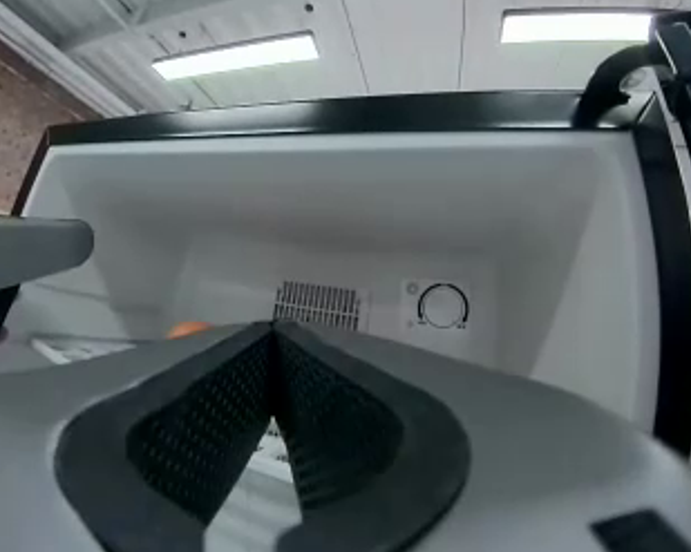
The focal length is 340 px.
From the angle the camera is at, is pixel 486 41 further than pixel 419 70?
No

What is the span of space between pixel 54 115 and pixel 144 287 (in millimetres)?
3089

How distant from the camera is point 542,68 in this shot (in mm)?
2065

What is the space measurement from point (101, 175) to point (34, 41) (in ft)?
8.98

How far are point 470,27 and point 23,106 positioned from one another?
135.66 inches

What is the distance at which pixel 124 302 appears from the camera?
29.4 cm

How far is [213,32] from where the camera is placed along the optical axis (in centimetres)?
180.0

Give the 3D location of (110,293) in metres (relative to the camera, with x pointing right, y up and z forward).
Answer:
(-0.214, -0.030, 0.278)

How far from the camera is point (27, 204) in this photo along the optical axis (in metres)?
0.19

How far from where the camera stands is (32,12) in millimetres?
1369

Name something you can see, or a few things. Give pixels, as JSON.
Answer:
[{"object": "thermostat dial", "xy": [446, 305]}]

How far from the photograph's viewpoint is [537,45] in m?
1.84

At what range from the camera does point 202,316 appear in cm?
36.2

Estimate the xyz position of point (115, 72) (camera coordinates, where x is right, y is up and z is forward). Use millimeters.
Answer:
(-2065, 1727, 2179)

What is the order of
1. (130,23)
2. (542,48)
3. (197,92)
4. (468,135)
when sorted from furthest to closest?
1. (197,92)
2. (542,48)
3. (130,23)
4. (468,135)

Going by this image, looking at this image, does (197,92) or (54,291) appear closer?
(54,291)

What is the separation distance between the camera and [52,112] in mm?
1956

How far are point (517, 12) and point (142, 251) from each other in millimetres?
1849
